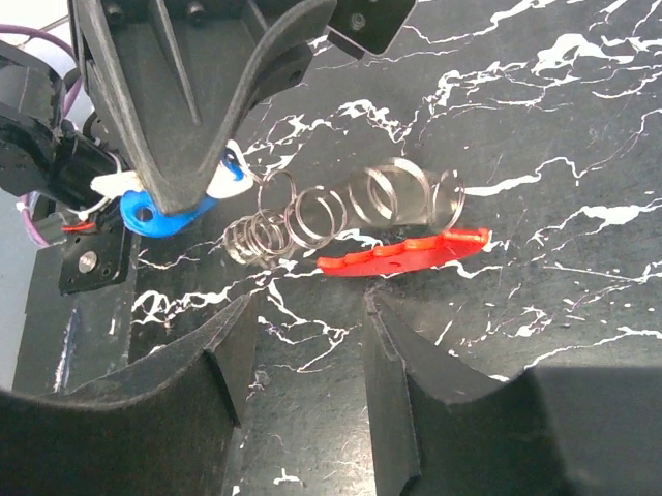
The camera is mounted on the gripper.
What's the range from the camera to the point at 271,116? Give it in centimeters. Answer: I'd estimate 38.4 cm.
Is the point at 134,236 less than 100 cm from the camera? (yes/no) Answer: Yes.
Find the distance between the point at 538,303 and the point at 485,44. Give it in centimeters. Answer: Somewhere around 19.8 cm.
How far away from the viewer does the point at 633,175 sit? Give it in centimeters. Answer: 25.8 cm.
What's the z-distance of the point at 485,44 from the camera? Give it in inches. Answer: Its depth is about 13.0 in.
